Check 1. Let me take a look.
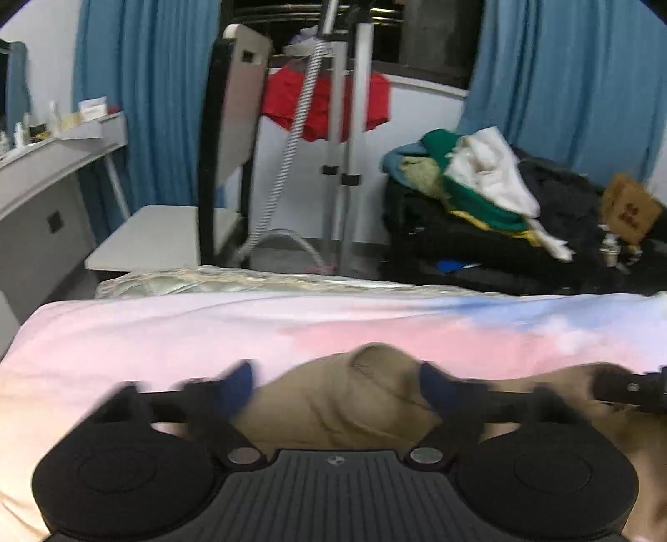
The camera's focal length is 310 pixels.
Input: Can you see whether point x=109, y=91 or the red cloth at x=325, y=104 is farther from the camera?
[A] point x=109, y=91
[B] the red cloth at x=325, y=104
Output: A
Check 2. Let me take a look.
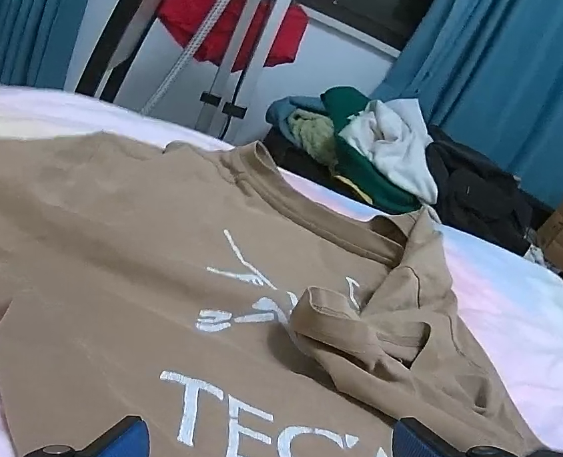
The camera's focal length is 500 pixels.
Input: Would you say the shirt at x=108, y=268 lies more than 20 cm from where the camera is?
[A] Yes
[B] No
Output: A
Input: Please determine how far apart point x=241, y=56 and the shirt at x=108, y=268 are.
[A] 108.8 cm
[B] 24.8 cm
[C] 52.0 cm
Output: A
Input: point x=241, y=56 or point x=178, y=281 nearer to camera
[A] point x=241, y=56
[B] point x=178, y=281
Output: B
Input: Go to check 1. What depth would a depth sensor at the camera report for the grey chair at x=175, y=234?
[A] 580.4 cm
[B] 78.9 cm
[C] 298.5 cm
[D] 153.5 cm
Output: B
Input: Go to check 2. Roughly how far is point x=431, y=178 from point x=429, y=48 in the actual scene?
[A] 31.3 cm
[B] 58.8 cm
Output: B
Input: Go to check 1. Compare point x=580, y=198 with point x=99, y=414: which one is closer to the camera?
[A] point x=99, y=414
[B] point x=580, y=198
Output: A
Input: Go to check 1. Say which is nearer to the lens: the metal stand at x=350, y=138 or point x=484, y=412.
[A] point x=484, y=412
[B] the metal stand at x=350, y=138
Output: A
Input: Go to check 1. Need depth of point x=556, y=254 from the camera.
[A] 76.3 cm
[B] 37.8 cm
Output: A
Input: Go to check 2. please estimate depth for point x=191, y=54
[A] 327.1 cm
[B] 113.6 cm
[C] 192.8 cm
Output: B
